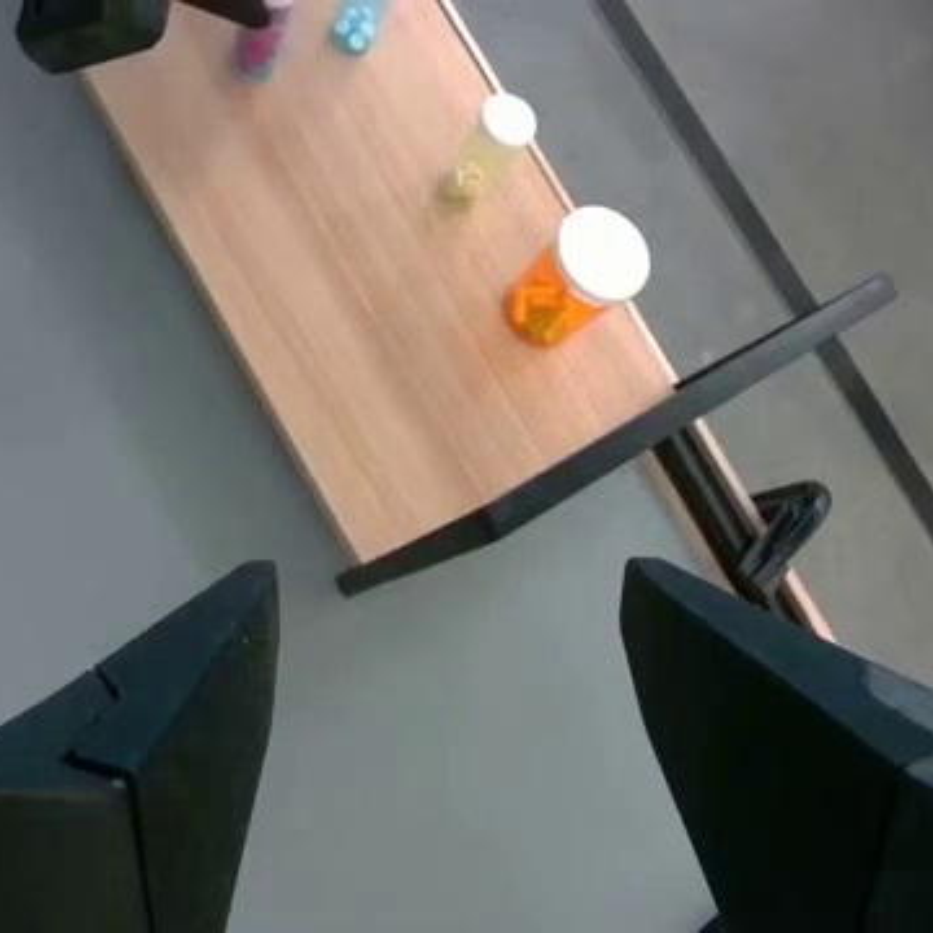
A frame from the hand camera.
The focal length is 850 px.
Question: Find the depth of the orange bottle at pixel [584, 276]. (Unit: centimeters)
Answer: Relative to the camera, the orange bottle at pixel [584, 276] sits at a depth of 36.1 cm.

Question: I need the width of the orange bottle at pixel [584, 276]. (Unit: centimeters)
Answer: Side to side, the width of the orange bottle at pixel [584, 276] is about 3.6 cm.

Question: What's the physical length of the orange bottle at pixel [584, 276], in centimeters?
Answer: From one end to the other, the orange bottle at pixel [584, 276] is roughly 7.3 cm.

